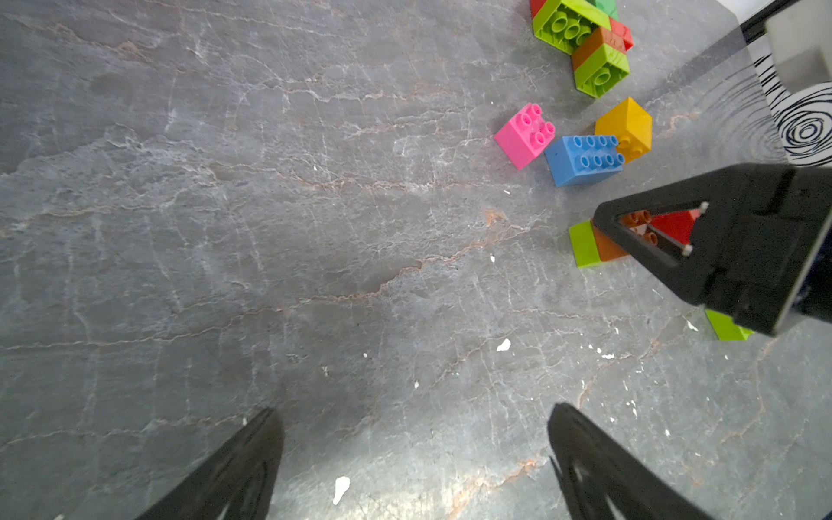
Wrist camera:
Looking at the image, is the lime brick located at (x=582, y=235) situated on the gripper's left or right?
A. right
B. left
A. right
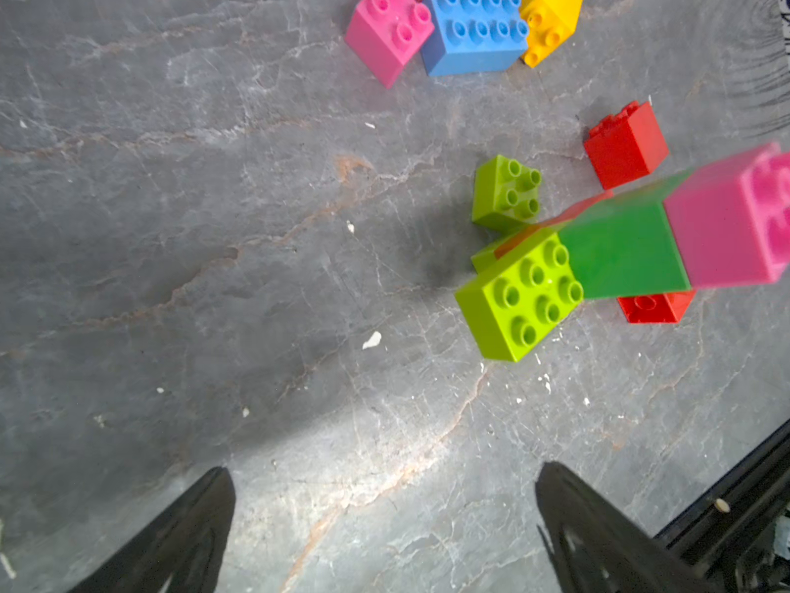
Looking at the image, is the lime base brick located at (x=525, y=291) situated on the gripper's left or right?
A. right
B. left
A. right
